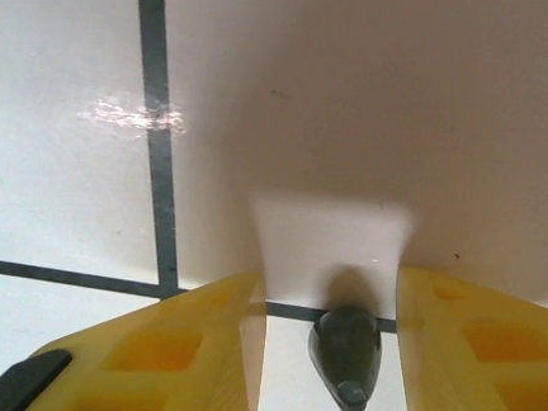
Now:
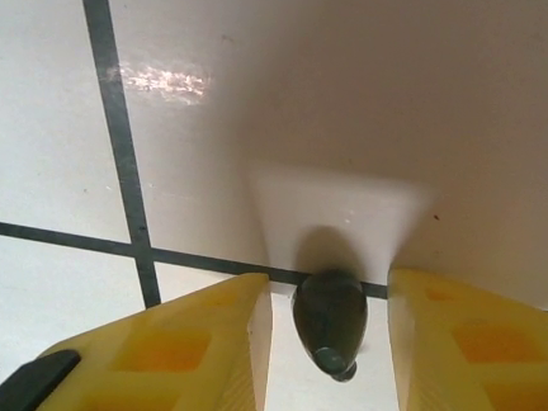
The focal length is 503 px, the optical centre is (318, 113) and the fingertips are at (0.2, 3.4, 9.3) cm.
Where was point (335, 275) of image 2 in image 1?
[351, 311]
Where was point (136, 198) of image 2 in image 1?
[169, 240]
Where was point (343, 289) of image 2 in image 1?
[358, 324]
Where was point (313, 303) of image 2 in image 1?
[333, 339]
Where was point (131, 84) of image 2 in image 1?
[178, 132]
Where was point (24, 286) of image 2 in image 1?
[39, 328]
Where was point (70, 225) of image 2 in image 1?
[97, 266]
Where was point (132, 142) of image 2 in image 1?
[172, 186]
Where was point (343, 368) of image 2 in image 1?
[363, 401]
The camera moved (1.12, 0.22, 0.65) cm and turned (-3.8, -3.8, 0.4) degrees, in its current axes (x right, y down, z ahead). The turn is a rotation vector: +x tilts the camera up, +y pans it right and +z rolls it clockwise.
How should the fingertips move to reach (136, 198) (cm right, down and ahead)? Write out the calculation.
Match in image 1: (169, 240)
Lens distortion: small
Without the rotation = (169, 240) rotated by (3.8, 3.8, -0.4) degrees = (207, 204)
Disparity in x = 207 - 136 = 71 px
Pixels from centre = 207 - 318 = -111 px
Depth = (focal length * move right - pixels from centre * move ahead) / disparity = (503 * 1.12 - (-111) * 0.65) / 71 = (563.36 - (-72.15)) / 71 = 635.51 / 71 = 9.0 cm
Right of the camera = (x - centre x) * depth / focal length = (136 - 318) * 9.0 / 503 = -3.3 cm
Down from the camera = (y - centre y) * depth / focal length = (198 - 113) * 9.0 / 503 = 1.5 cm
Offset = (right, down, depth) - fingertips = (-3.3, 1.5, 9.0) - (0.2, 3.4, 9.3) = (-3.5, -1.9, -0.3) cm
Between the fingers? no
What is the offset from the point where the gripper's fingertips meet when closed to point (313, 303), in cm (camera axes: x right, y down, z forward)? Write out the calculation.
Match in image 1: (333, 339)
Lens distortion: small
Without the rotation = (333, 339) rotated by (3.8, 3.8, -0.4) degrees = (367, 301)
Disparity in x = 367 - 313 = 54 px
Pixels from centre = 367 - 318 = 49 px
Depth = (focal length * move right - pixels from centre * move ahead) / disparity = (503 * 1.12 - 49 * 0.65) / 54 = (563.36 - 31.85) / 54 = 531.51 / 54 = 9.8 cm
Right of the camera = (x - centre x) * depth / focal length = (313 - 318) * 9.8 / 503 = -0.1 cm
Down from the camera = (y - centre y) * depth / focal length = (303 - 113) * 9.8 / 503 = 3.7 cm
Offset = (right, down, depth) - fingertips = (-0.1, 3.7, 9.8) - (0.2, 3.4, 9.3) = (-0.3, 0.3, 0.5) cm
Between the fingers? yes
